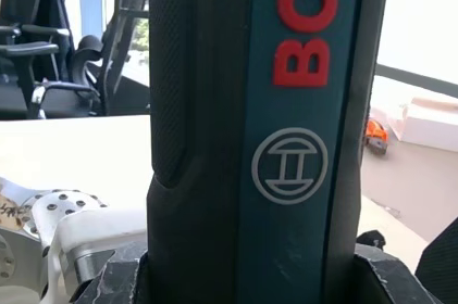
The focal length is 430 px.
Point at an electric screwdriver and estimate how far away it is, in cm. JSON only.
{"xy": [263, 37], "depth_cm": 5.8}
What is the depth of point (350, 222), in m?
0.070
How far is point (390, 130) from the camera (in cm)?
67.2
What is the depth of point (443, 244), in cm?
15.3
